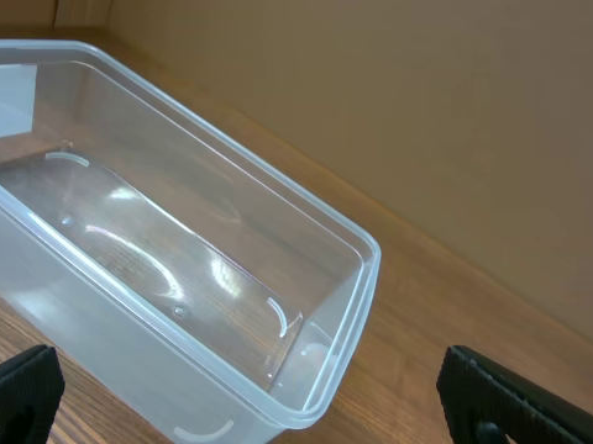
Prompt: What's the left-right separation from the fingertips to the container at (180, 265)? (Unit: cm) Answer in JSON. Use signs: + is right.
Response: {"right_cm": -6.3}

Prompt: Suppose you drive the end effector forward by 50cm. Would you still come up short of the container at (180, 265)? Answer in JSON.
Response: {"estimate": false}

